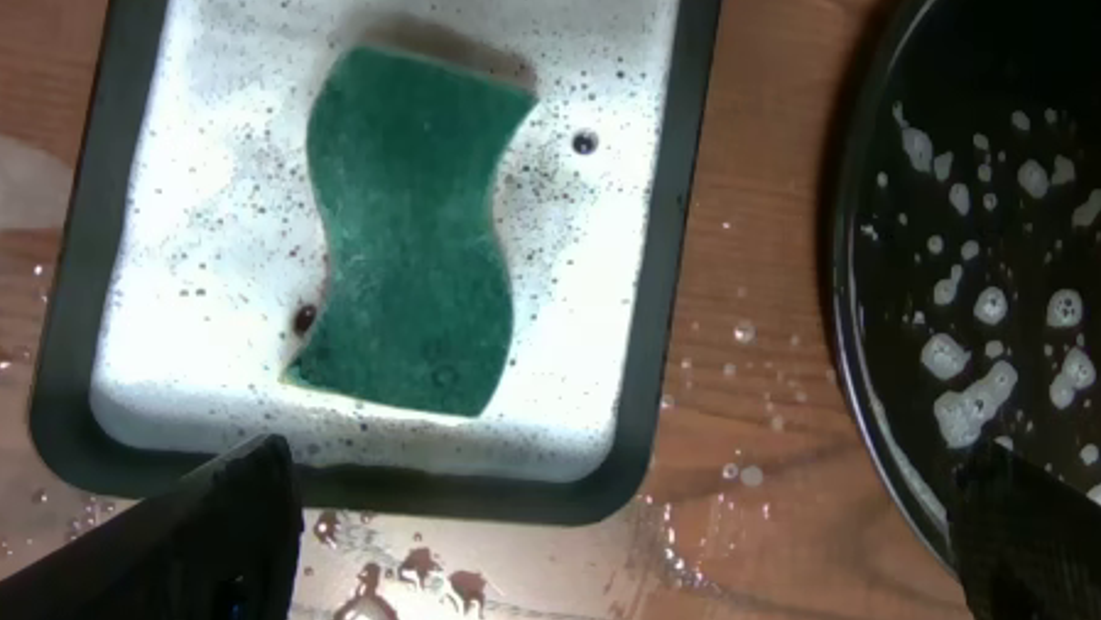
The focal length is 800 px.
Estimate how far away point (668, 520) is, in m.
0.31
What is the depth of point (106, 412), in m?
0.25
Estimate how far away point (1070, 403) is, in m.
0.36
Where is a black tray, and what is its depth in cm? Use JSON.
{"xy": [116, 469], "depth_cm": 23.8}
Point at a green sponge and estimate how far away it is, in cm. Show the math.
Pixel: (415, 121)
Opposite edges: (392, 406), (426, 62)
Size in pixels = √((426 − 392)² + (406 − 62)²) = 346 px
Actual size ≈ 11.1 cm
Distance = focal length × actual size ÷ size in pixels = 800 × 11.1 ÷ 346 = 25.7 cm
